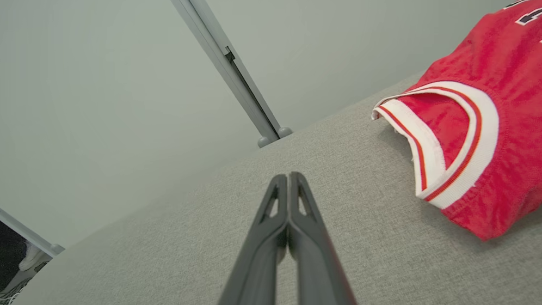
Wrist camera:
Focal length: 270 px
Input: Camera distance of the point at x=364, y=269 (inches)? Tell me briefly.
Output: Approximately 7.6 in.
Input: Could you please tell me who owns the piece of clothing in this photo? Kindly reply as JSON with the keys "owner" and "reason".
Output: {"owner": null, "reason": "The photo does not show who owns the piece of clothing, so I can't tell."}
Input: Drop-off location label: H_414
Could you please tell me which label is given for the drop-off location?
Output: The drop-off location label is H_414.
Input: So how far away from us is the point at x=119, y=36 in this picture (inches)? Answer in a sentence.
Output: I'd estimate 25.8 in.
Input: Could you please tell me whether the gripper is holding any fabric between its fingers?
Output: No, the gripper's fingers are closed with nothing between them.
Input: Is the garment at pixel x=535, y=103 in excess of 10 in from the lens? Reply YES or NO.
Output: NO
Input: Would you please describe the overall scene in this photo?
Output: The view is tilted and shows a grey textured surface with a pale panel behind it. A red garment with white and red striped trim lies on the right, and the grey fingers of a gripper point in from the bottom centre.
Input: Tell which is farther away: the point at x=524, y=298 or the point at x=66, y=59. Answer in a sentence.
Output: My answer is the point at x=66, y=59.
